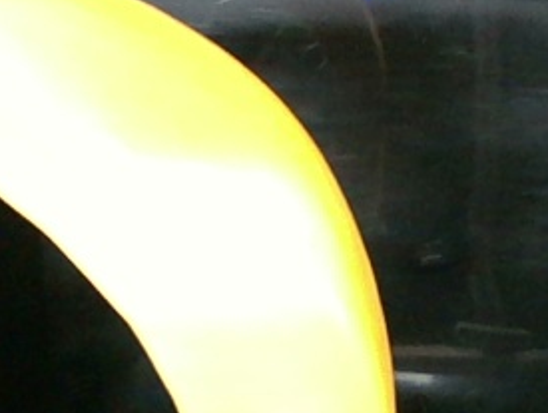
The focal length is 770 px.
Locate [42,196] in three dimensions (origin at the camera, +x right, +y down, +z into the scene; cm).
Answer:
(-2.8, -0.1, 9.9)

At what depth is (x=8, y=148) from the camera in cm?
9.9

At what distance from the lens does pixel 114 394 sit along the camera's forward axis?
344mm

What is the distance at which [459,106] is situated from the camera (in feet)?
0.915

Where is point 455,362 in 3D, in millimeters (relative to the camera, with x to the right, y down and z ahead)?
(75, 64, 316)

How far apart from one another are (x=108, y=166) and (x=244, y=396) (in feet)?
0.119

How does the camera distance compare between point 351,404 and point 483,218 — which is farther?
point 483,218

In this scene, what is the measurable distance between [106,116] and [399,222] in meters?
0.213

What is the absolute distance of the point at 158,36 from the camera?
0.338 feet

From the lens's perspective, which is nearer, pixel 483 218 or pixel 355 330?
pixel 355 330

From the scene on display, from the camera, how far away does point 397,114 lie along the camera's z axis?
0.928 ft

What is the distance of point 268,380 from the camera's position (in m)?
0.106

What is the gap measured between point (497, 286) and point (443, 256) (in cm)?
2.5

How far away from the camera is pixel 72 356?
0.340 metres

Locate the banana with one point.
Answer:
(204, 240)

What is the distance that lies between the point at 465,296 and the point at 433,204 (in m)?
0.041

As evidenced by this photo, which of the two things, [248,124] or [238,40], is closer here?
[248,124]

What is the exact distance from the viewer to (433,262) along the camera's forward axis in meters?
0.302
